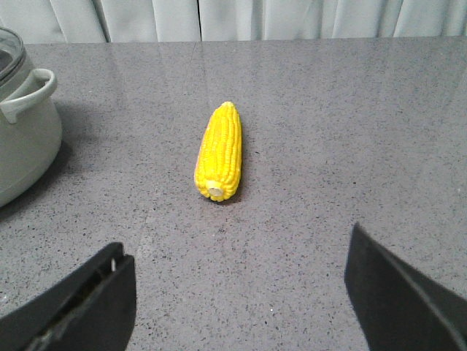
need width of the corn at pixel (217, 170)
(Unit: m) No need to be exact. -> About 0.05 m across.
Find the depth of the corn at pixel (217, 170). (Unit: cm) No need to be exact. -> The camera is 39 cm from the corn at pixel (217, 170).
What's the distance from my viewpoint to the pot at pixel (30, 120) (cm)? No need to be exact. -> 39 cm, roughly.
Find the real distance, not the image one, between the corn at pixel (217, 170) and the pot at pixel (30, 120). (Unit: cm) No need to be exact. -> Close to 21 cm.
